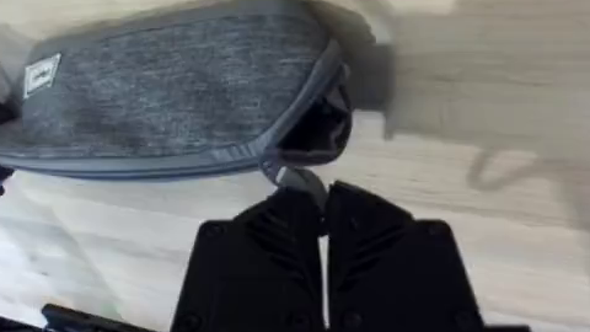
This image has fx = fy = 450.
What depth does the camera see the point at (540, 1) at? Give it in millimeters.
199 mm
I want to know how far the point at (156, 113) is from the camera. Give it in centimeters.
23.4 cm
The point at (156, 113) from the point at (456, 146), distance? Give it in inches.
6.6 in
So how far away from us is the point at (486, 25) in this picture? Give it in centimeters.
21.3 cm
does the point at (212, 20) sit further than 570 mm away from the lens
No
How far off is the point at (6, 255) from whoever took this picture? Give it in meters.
0.551 m
